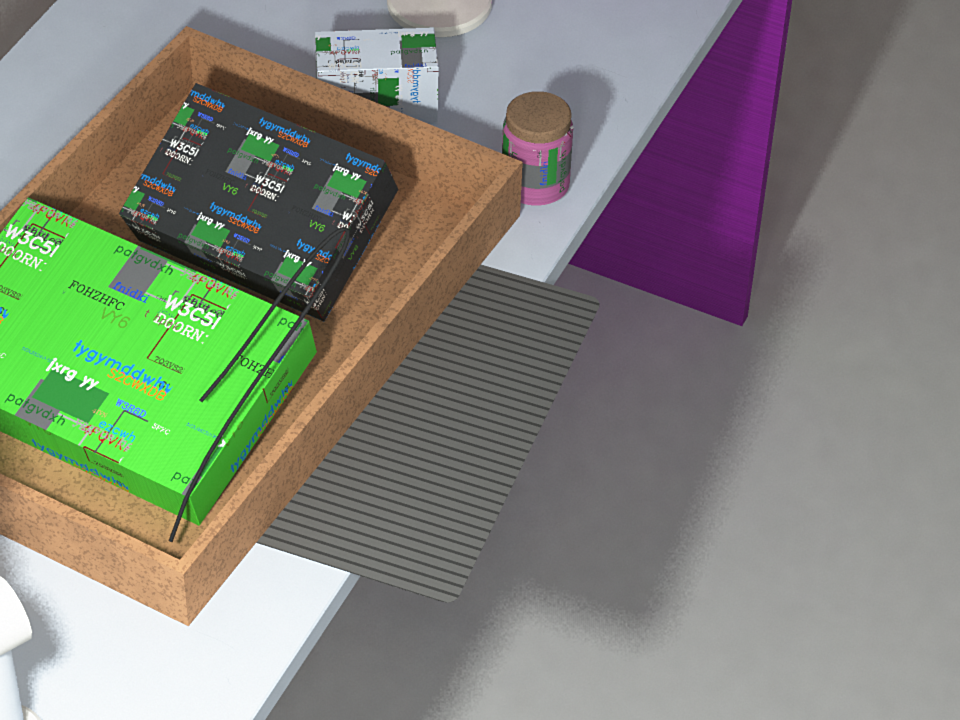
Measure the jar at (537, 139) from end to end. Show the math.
Actual size: about 11.6 cm
Edges: (537, 91), (537, 205)
Apparent size = 205 - 91 = 114 px
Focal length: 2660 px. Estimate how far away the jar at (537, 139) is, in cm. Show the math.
Distance = focal length * actual size / apparent size = 2660 * 11.6 / 114 = 270.7 cm
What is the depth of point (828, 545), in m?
3.291
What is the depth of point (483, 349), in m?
2.564
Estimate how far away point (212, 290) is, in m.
2.475
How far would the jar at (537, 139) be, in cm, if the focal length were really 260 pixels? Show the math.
Distance = focal length * actual size / apparent size = 260 * 11.6 / 114 = 26.5 cm
